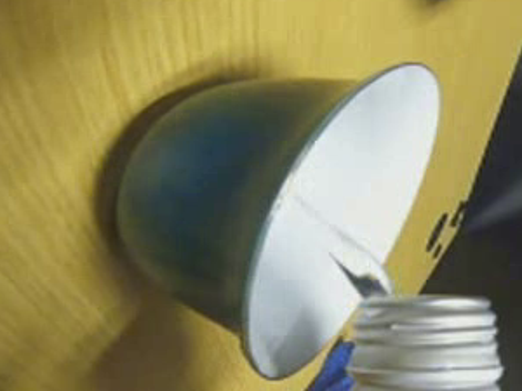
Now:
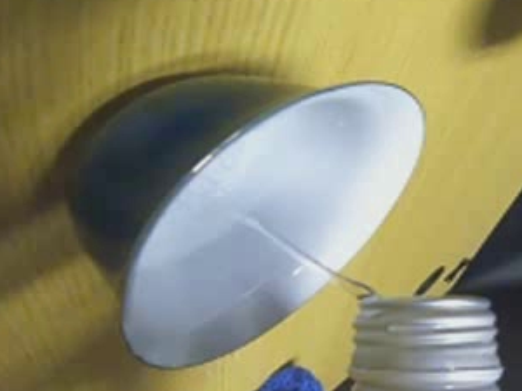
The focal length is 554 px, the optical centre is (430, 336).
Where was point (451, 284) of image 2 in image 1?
[455, 229]
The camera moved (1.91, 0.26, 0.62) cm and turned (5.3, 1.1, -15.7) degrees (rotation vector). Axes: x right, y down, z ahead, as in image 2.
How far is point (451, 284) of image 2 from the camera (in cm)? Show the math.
Match in image 1: (455, 229)
Lens distortion: too large to triangulate
Estimated depth ≈ 61.7 cm
